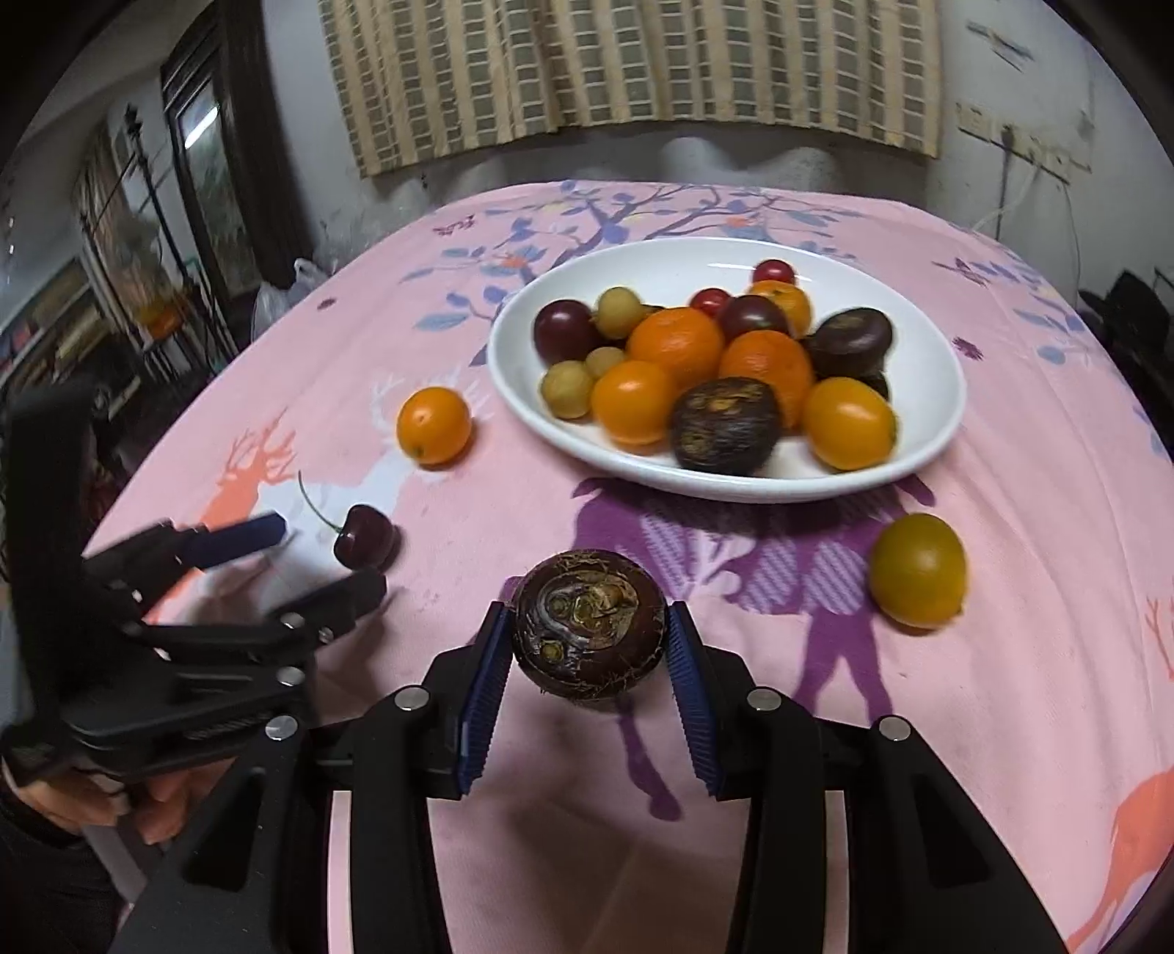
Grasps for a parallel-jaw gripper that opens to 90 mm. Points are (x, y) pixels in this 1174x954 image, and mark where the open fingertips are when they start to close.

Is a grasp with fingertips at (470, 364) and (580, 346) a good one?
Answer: Yes

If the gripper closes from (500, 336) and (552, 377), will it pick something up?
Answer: No

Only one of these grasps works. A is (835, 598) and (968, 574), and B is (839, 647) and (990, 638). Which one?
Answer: A

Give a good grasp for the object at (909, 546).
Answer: [[831, 598], [974, 583]]

